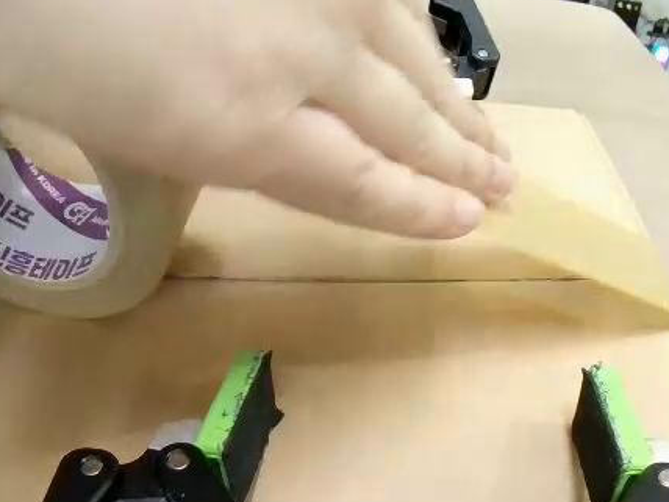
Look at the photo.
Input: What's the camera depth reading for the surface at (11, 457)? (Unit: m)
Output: 0.126 metres
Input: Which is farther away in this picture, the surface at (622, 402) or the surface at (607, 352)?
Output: the surface at (607, 352)
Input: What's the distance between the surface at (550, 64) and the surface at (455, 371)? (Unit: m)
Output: 0.491 metres
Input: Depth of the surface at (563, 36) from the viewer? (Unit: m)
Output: 0.597 metres
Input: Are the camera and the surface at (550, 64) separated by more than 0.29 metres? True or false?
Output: true
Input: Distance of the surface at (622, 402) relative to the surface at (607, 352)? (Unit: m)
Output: 0.044 metres
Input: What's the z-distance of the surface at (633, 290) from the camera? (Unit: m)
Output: 0.178 metres
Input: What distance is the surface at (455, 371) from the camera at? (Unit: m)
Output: 0.148 metres
